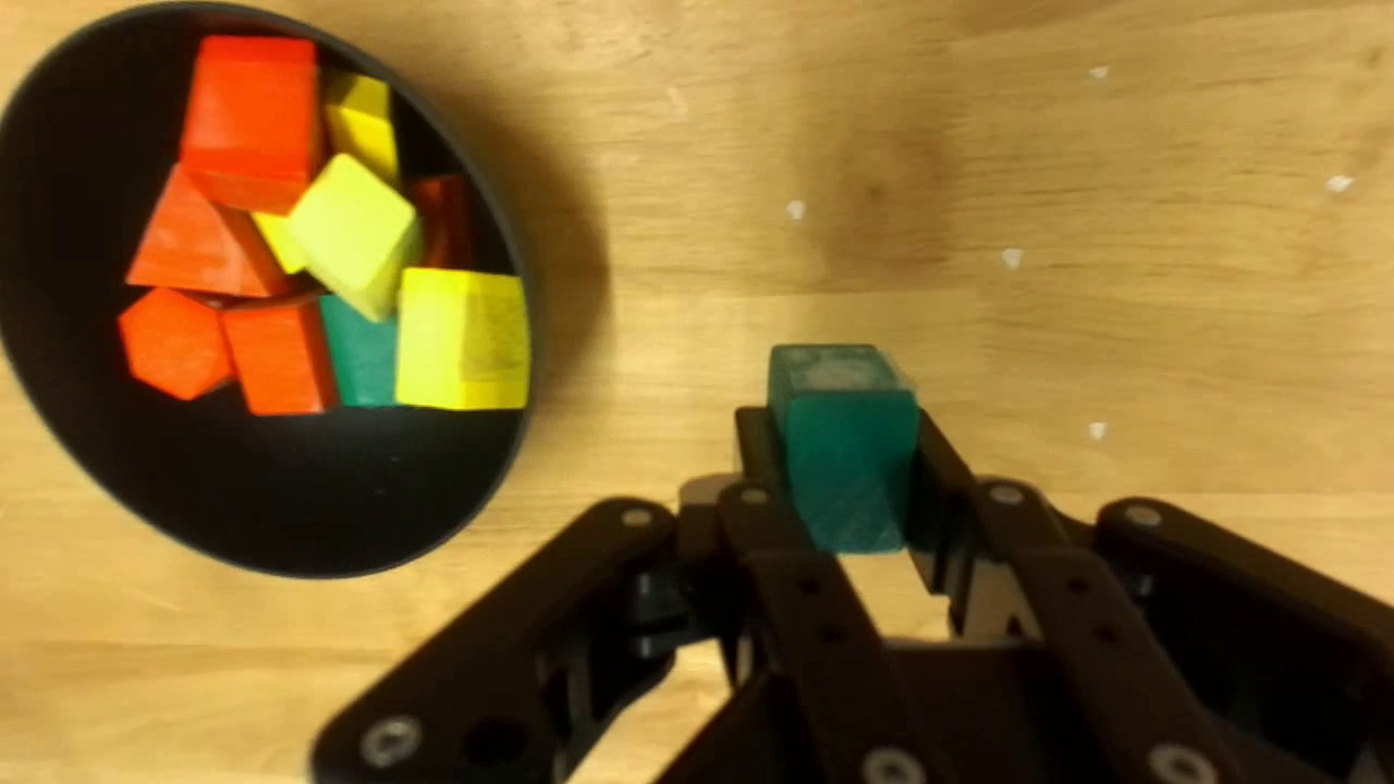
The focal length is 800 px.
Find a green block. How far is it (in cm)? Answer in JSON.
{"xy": [850, 480], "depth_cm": 14.8}
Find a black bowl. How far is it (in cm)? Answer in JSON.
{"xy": [328, 494], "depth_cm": 29.1}
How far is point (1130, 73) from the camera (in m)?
0.239
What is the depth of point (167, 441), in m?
0.280
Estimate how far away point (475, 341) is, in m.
0.237
